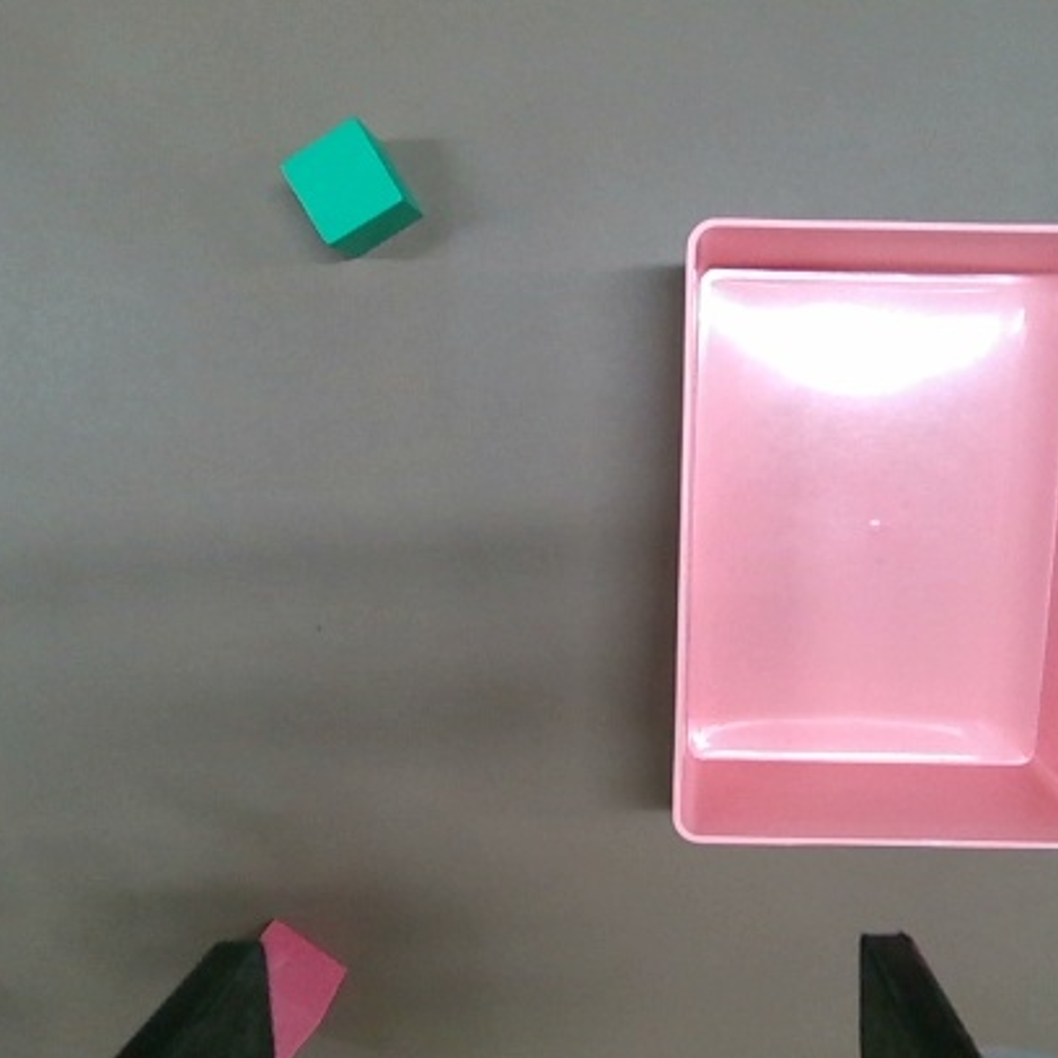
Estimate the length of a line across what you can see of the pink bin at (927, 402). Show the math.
True span ~ 32.1 cm
Endpoints: (921, 844), (937, 226)
Span in the image = sqrt((937 - 921)**2 + (844 - 226)**2) = 618 px
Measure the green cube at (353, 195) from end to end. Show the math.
True span ~ 6.0 cm
Endpoints: (320, 141), (382, 242)
Span in the image = sqrt((382 - 320)**2 + (242 - 141)**2) = 119 px
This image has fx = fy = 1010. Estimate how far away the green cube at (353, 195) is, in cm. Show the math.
Distance = focal length * true span / span in the image = 1010 * 6.0 / 119 = 50.9 cm
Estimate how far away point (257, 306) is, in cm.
58.6
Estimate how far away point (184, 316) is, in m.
0.59
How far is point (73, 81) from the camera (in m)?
0.56
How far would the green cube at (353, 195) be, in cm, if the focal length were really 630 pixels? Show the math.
Distance = focal length * true span / span in the image = 630 * 6.0 / 119 = 31.8 cm
